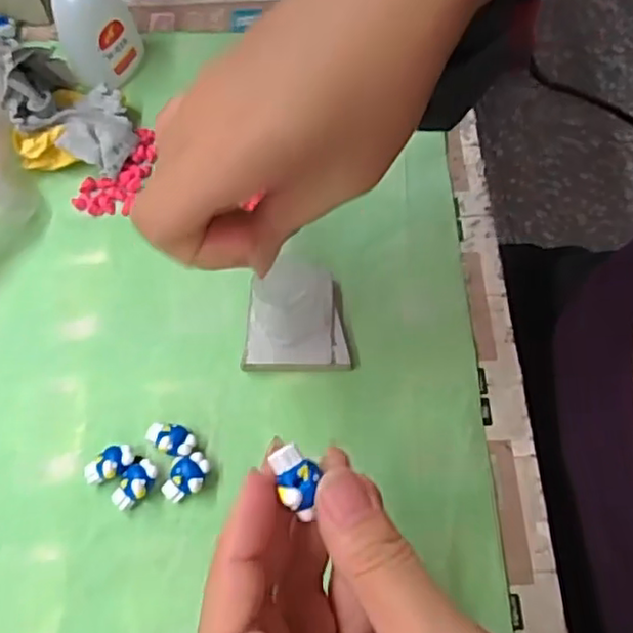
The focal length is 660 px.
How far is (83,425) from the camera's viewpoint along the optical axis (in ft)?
0.982

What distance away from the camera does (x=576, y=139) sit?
1.210 metres

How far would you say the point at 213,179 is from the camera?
0.200 m

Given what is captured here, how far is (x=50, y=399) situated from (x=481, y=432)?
19.7cm

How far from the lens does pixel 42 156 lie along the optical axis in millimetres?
349

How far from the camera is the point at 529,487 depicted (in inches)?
11.42

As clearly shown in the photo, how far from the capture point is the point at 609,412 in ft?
1.208

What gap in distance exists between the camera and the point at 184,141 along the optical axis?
0.206 metres

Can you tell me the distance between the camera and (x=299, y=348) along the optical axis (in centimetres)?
30.3

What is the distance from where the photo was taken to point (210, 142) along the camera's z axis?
0.200 m

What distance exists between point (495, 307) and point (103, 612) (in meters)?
0.219

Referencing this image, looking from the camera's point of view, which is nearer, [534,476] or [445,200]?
[534,476]

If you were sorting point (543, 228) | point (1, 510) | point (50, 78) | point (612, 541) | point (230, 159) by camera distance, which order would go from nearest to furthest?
1. point (230, 159)
2. point (1, 510)
3. point (612, 541)
4. point (50, 78)
5. point (543, 228)

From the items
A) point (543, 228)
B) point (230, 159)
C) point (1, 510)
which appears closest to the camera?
point (230, 159)

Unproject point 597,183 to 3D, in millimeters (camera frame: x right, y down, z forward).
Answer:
(496, -235, 1185)

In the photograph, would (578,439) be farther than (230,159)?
Yes

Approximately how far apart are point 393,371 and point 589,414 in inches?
5.26

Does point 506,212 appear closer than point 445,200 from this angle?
No

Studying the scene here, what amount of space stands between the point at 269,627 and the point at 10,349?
19.5cm

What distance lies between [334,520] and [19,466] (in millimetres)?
173

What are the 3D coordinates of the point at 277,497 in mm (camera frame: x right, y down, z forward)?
(-11, 52, 193)

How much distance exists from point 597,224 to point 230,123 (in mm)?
1095

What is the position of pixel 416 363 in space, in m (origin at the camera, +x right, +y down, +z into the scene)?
(0.046, 0.022, 0.313)
